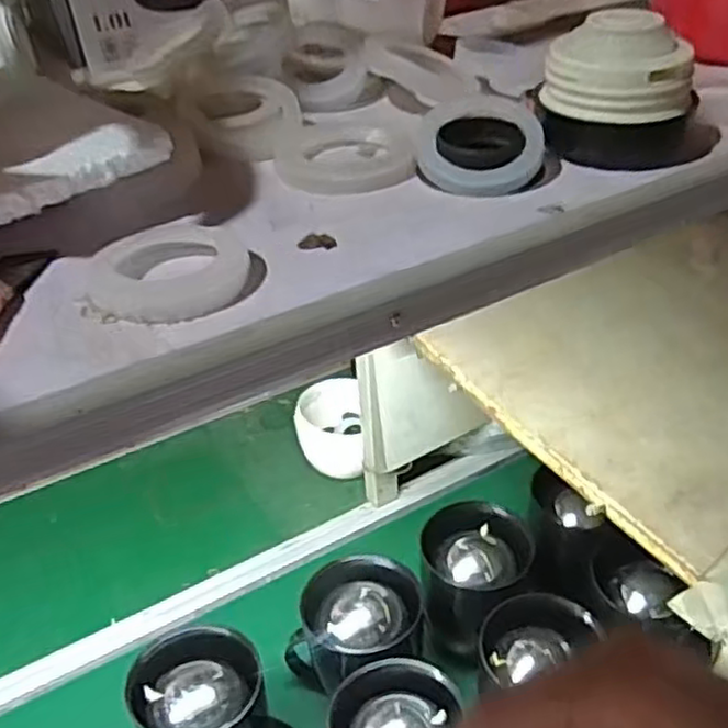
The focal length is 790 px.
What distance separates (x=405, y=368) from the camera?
1.047 m

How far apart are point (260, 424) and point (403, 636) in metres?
0.569

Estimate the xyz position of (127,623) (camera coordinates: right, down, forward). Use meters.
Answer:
(-0.314, 0.350, 1.035)

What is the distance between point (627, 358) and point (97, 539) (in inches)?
30.96

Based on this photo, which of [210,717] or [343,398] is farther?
[343,398]

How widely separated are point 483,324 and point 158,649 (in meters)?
0.528

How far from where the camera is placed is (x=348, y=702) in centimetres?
71.7

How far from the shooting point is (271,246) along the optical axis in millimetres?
327

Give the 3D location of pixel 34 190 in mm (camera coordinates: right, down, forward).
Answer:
(-124, -63, 317)

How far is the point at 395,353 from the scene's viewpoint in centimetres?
103.2

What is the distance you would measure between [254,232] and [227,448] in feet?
3.189

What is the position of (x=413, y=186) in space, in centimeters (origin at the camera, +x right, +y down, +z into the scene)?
(2.3, -7.7, 36.7)

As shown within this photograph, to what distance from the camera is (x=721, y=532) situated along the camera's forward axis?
0.685m

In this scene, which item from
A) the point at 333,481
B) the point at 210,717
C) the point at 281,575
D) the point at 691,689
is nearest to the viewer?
the point at 691,689

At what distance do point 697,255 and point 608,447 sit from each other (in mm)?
415

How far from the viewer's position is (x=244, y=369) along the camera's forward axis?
0.274 meters

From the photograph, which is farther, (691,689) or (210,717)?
(210,717)

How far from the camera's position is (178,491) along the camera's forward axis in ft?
3.990

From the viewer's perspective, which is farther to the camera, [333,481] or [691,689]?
[333,481]

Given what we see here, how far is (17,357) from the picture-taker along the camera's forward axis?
27.2cm

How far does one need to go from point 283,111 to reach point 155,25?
0.510 ft

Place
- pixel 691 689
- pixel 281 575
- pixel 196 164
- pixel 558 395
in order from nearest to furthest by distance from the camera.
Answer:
pixel 691 689
pixel 196 164
pixel 558 395
pixel 281 575

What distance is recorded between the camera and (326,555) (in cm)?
111.4
